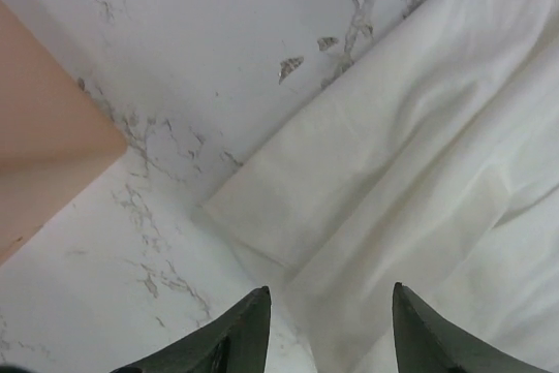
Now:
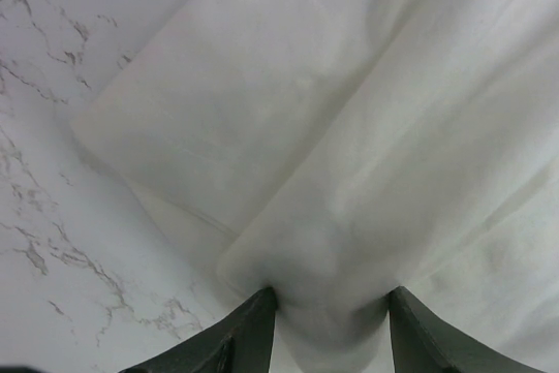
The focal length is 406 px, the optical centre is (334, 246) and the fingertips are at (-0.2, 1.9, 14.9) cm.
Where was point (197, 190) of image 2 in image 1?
[271, 240]
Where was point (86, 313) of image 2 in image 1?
[181, 325]
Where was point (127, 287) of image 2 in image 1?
[213, 305]
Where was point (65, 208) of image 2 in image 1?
[176, 250]
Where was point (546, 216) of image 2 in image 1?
[504, 248]
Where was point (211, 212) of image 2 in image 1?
[279, 254]
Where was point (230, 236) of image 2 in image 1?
[293, 272]
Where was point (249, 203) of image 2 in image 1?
[306, 248]
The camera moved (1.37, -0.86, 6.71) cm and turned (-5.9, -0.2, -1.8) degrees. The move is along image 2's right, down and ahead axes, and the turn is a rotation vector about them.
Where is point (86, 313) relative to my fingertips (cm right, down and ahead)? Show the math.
In image 1: (181, 325)
Lens distortion: small
With the camera's turn undone = (181, 325) rotated by (5.9, 0.2, 1.8) degrees = (183, 278)
Shift in x = 183 - 86 = 97 px
Pixels from centre = 183 - 334 = -151 px
Depth = (focal length · move right - pixels from centre · move ahead) / shift = (406 · 1.37 - (-151) · 6.71) / 97 = (556.22 - (-1013.21)) / 97 = 1569.43 / 97 = 16.2 cm
Right of the camera = (x - centre x) · depth / focal length = (86 - 334) · 16.2 / 406 = -9.9 cm
Down from the camera = (y - centre y) · depth / focal length = (313 - 246) · 16.2 / 406 = 2.7 cm
Offset = (right, down, depth) - fingertips = (-9.9, 2.7, 16.2) - (-0.2, 1.9, 14.9) = (-9.7, 0.8, 1.3) cm
Would the fingertips close on that exact spot? no
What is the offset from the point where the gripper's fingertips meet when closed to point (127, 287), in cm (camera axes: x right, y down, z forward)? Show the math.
In image 1: (213, 305)
Lens distortion: small
With the camera's turn undone = (213, 305) rotated by (5.9, 0.2, 1.8) degrees = (215, 259)
Shift in x = 215 - 127 = 88 px
Pixels from centre = 215 - 334 = -119 px
Depth = (focal length · move right - pixels from centre · move ahead) / shift = (406 · 1.37 - (-119) · 6.71) / 88 = (556.22 - (-798.49)) / 88 = 1354.71 / 88 = 15.4 cm
Right of the camera = (x - centre x) · depth / focal length = (127 - 334) · 15.4 / 406 = -7.9 cm
Down from the camera = (y - centre y) · depth / focal length = (287 - 246) · 15.4 / 406 = 1.6 cm
Offset = (right, down, depth) - fingertips = (-7.9, 1.6, 15.4) - (-0.2, 1.9, 14.9) = (-7.7, -0.3, 0.5) cm
Would the fingertips close on that exact spot? no
